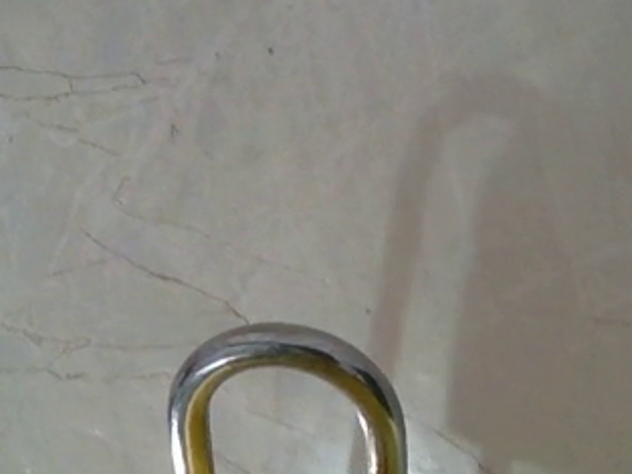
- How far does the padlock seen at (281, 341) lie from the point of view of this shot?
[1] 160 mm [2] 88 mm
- [2] 88 mm
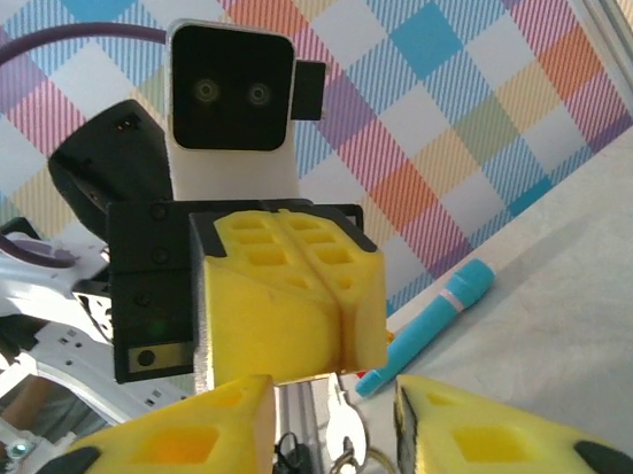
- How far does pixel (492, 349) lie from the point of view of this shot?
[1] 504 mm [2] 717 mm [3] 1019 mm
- [1] 504 mm
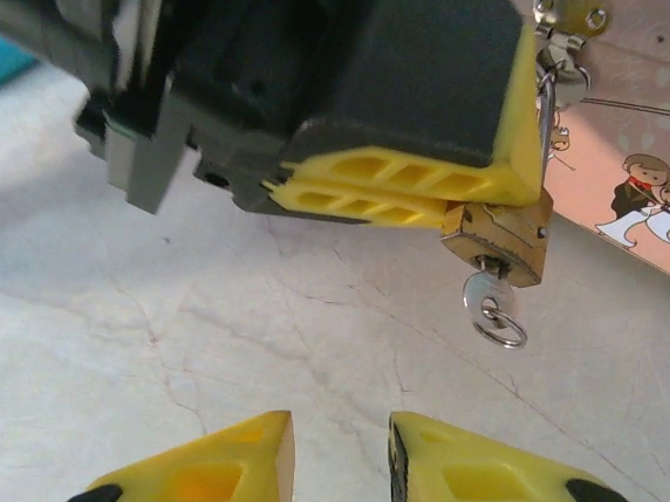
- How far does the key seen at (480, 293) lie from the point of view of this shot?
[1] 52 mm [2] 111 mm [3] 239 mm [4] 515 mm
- [2] 111 mm
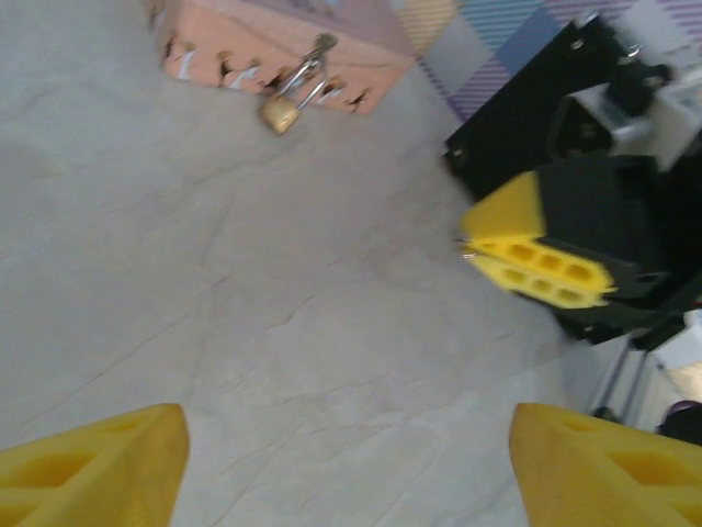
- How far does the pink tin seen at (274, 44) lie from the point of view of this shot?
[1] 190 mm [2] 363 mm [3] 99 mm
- [2] 363 mm
